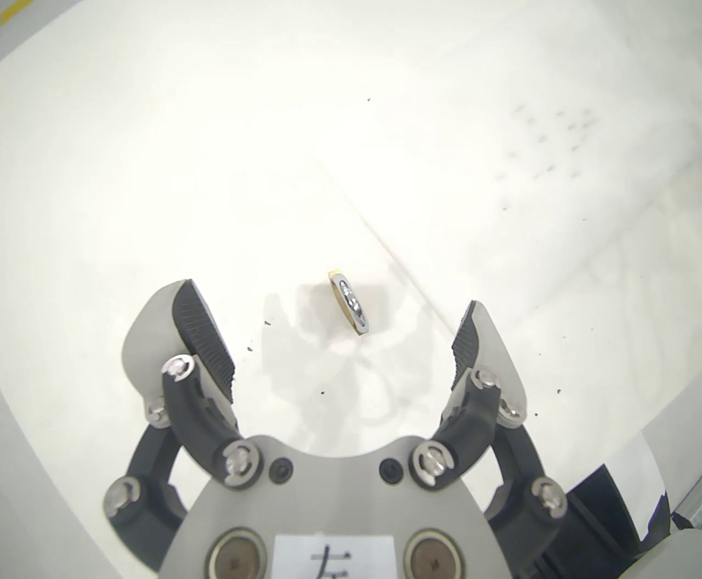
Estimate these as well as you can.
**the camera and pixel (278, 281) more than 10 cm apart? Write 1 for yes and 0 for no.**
1

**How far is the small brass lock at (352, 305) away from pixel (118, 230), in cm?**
18.7 cm

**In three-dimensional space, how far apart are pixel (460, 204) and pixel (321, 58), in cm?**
15.8 cm

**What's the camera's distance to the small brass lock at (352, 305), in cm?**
18.9 cm

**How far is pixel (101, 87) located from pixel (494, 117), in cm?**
31.7 cm

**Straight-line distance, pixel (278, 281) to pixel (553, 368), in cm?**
22.9 cm

